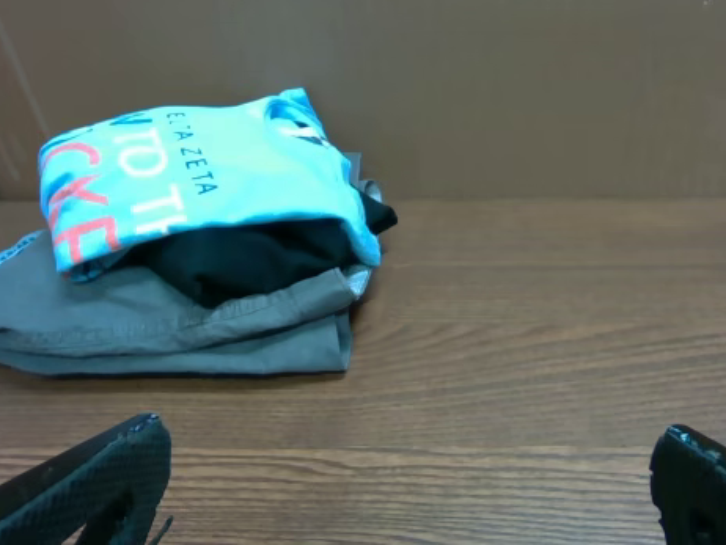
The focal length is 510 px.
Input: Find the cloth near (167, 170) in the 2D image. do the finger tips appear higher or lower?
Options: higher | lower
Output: lower
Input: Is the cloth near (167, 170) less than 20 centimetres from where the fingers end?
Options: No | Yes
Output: No
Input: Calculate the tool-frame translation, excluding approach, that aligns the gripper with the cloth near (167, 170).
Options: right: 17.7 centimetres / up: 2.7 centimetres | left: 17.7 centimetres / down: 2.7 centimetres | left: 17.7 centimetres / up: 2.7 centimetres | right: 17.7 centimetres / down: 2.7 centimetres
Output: left: 17.7 centimetres / down: 2.7 centimetres
